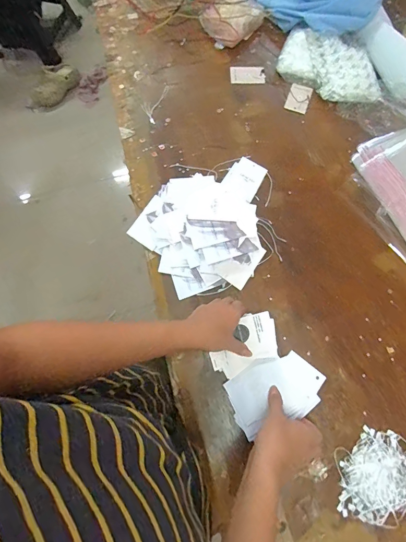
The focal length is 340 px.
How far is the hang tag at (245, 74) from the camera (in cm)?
79.9
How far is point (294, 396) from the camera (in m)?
0.534
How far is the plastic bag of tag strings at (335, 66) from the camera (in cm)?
78.8
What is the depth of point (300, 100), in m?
0.778
